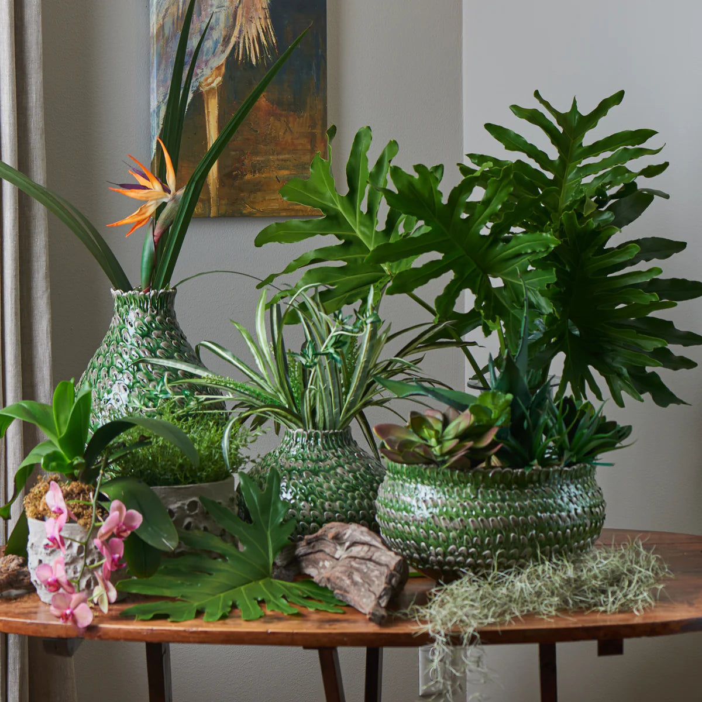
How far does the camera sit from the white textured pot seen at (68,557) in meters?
1.33 metres.
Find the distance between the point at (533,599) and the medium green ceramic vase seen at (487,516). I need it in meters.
0.11 metres.
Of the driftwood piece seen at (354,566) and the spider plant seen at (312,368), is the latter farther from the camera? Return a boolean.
True
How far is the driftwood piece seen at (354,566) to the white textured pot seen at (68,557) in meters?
0.34 metres.
